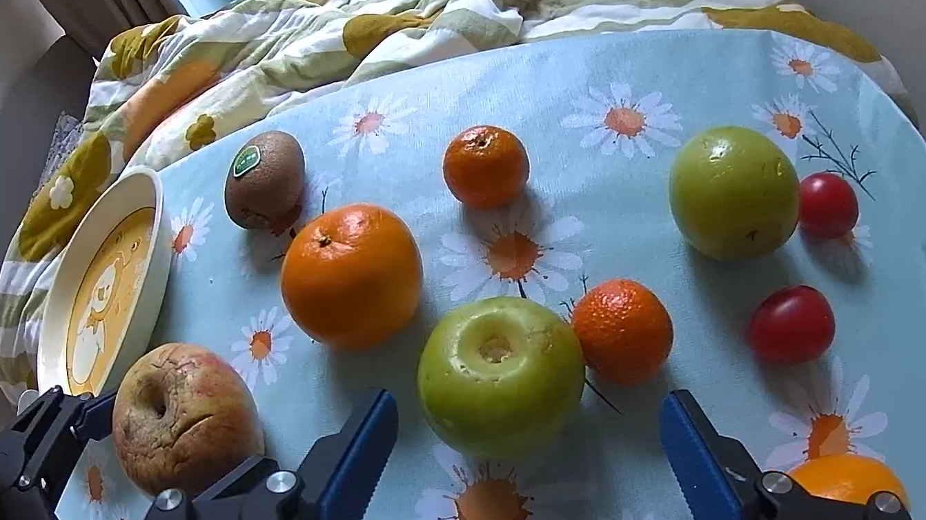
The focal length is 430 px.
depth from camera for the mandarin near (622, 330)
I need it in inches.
About 5.0 inches.
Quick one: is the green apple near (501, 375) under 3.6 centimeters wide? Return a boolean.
False
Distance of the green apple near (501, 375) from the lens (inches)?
About 4.3 inches.
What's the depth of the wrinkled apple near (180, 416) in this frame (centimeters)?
About 10.5 centimeters.
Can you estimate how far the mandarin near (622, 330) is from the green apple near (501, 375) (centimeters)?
About 4.0 centimeters.
